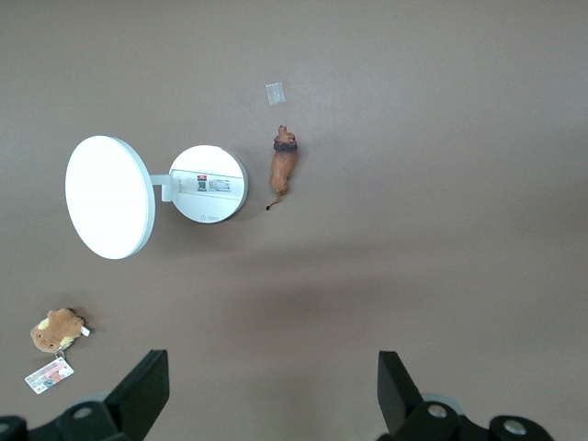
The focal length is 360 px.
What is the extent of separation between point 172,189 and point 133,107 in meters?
0.154

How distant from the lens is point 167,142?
0.559m

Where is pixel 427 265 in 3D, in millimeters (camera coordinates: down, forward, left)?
(65, 571, -210)

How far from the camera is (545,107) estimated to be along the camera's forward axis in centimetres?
52.3

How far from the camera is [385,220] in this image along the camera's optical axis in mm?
563

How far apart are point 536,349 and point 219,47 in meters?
0.701

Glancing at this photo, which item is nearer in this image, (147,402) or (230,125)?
(147,402)

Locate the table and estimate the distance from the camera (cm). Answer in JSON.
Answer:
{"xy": [272, 395], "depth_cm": 62.3}

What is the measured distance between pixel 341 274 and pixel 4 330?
23.72 inches

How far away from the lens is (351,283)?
58.3 centimetres

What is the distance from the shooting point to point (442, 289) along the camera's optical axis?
1.893 feet

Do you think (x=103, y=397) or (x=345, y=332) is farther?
(x=103, y=397)

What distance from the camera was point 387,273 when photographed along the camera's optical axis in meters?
0.577

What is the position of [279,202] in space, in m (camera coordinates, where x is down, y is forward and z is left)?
(-0.035, 0.566, 0.027)

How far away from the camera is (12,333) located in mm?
627

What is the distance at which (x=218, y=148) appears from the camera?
20.61 inches

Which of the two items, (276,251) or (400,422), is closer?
(400,422)

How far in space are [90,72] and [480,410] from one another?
2.776 ft
